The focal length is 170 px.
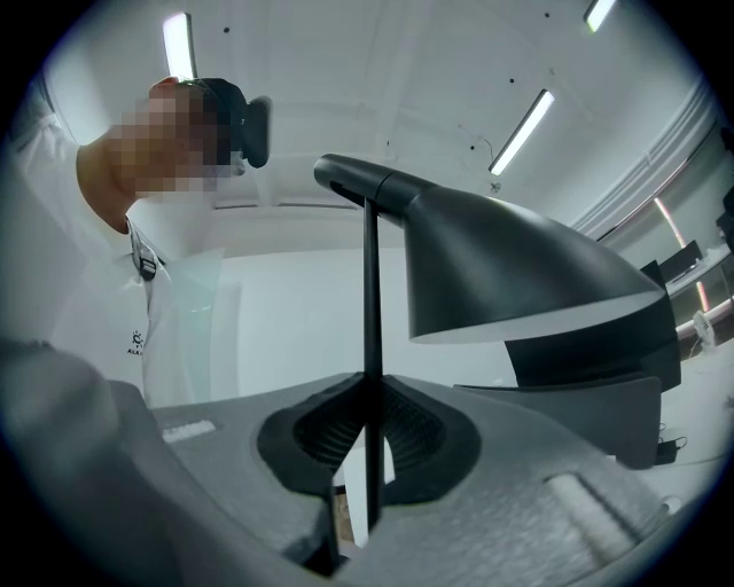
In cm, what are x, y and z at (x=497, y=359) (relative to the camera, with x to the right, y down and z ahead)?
(138.9, 76.5, 155.8)

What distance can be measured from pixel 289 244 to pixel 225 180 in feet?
5.08

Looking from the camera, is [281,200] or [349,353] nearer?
[349,353]

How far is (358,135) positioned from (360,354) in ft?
8.16

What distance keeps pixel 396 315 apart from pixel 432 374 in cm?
65.1

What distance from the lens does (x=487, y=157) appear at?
1879 mm

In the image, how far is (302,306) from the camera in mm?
1611

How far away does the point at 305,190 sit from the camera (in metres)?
2.31

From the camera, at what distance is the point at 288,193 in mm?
2288

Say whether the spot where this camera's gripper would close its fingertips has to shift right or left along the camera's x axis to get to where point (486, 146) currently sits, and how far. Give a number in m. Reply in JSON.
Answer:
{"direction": "right", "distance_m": 1.670}

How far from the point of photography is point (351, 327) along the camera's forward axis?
1585mm

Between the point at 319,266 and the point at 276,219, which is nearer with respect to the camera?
the point at 319,266

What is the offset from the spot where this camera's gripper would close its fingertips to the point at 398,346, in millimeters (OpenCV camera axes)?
(273, 473, 1416)

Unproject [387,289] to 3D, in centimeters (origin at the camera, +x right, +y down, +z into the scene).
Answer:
(18.6, 0.3, 180.3)

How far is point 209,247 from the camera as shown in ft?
6.33

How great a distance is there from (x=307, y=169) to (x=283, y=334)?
2127 millimetres

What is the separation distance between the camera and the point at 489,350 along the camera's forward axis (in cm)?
160.2

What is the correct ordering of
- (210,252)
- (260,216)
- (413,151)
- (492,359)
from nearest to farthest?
(210,252)
(492,359)
(413,151)
(260,216)

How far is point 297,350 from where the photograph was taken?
145.0cm

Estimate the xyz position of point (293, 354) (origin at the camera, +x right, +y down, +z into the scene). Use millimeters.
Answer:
(-685, 591, 1429)

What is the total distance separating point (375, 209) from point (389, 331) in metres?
1.52

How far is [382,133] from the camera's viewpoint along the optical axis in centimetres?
164.9

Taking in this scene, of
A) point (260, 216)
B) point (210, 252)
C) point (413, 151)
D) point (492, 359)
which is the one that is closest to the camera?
point (210, 252)

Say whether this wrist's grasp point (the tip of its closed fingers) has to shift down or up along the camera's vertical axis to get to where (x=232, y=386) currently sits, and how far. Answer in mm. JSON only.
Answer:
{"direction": "down", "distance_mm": 854}

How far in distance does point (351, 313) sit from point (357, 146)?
206.4 cm

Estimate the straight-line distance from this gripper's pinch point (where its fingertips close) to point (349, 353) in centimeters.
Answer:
148.8
